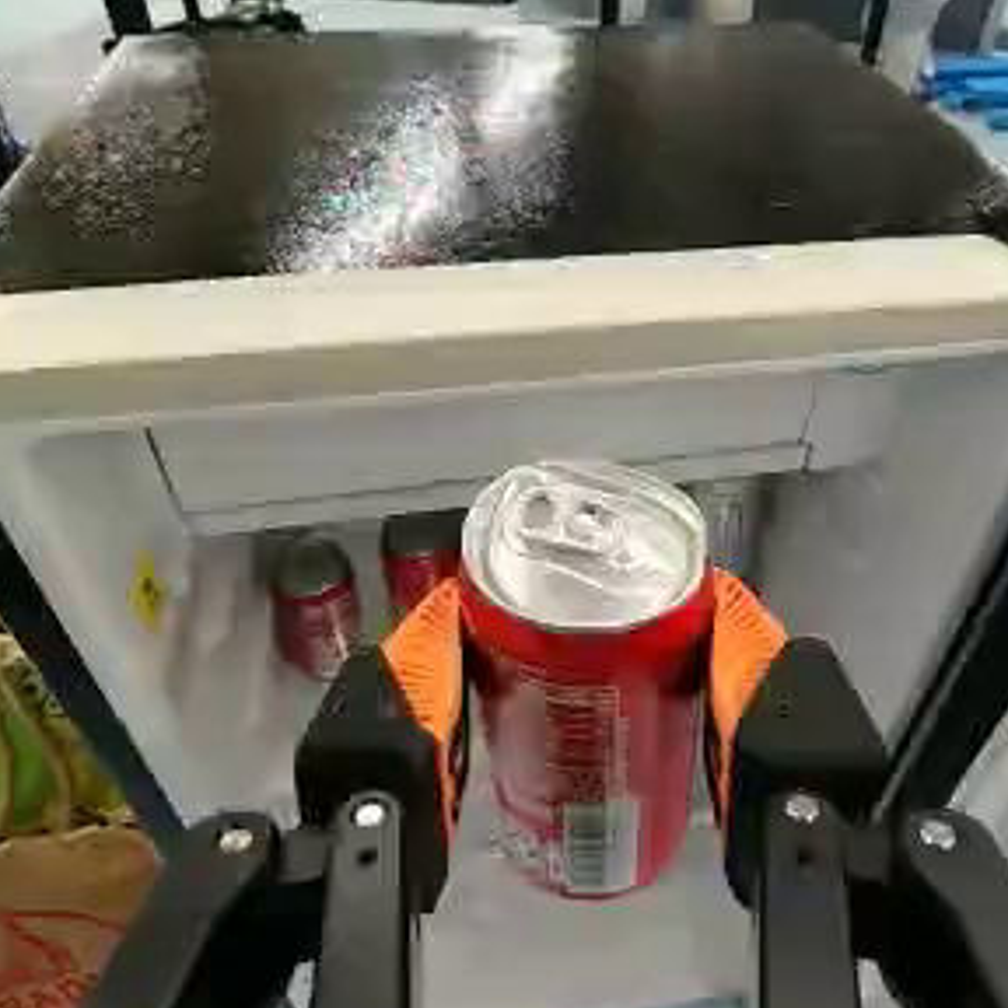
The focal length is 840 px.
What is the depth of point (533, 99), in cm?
46.8
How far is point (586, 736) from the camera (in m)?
0.182
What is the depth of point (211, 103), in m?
0.447
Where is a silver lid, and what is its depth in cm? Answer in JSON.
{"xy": [582, 544], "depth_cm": 17.9}
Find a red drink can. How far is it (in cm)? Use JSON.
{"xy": [418, 540], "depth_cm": 61.5}
